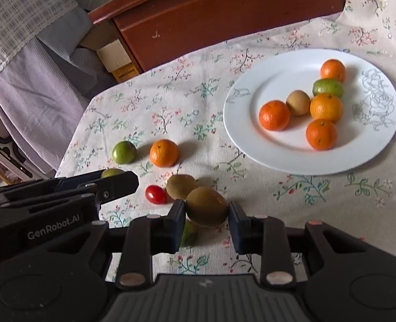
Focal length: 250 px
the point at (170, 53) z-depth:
43.1cm.
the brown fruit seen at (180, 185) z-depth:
24.0cm.
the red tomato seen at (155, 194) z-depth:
25.5cm.
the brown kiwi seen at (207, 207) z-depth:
13.8cm.
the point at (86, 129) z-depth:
42.7cm.
